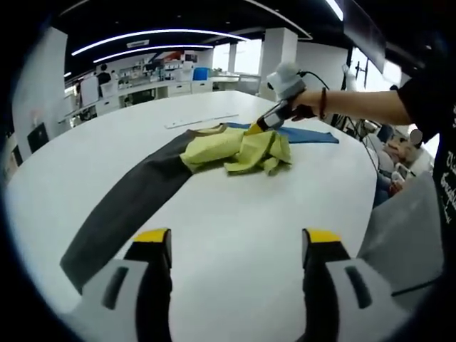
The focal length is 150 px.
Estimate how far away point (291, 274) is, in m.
0.145
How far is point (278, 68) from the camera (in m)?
0.256
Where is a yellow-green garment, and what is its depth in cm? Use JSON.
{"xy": [265, 149], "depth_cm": 30.1}
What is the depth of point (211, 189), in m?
0.258
